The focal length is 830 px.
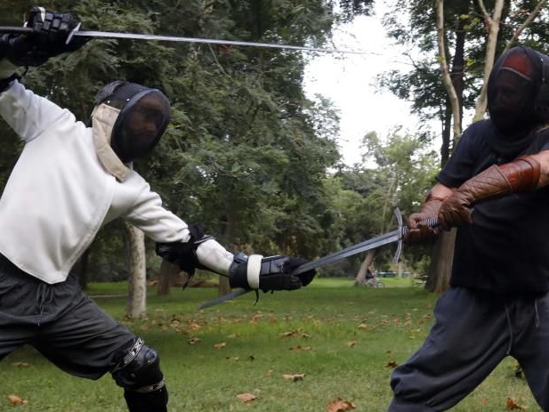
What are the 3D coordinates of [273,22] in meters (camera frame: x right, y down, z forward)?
(-0.02, -3.88, 17.82)

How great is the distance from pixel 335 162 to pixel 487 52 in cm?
433

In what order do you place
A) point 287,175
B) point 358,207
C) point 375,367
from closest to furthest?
point 375,367
point 287,175
point 358,207

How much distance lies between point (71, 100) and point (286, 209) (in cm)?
2407

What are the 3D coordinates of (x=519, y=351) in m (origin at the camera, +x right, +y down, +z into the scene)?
(1.24, 0.73, 4.15)

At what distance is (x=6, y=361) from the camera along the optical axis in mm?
10619

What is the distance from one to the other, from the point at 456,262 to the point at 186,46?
281 inches

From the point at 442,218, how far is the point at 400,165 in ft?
149

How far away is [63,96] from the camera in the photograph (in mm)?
9380

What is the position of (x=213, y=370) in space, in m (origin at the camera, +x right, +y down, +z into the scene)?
(-0.66, 1.80, 9.03)

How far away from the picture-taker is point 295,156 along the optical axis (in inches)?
664

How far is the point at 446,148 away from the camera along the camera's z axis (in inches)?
1109

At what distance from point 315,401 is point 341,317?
10.1 m

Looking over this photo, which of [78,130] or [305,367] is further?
[305,367]

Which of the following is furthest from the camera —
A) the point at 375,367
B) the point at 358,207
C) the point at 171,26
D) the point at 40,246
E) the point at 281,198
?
the point at 358,207

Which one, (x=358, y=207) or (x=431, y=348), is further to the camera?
(x=358, y=207)

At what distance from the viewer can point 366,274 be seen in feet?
169

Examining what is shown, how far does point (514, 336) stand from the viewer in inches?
163

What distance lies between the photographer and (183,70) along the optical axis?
1058 centimetres

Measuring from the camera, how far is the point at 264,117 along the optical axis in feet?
45.2

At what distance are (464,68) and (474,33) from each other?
4.47 meters

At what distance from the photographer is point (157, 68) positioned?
31.8 feet

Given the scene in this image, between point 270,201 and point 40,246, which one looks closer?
point 40,246
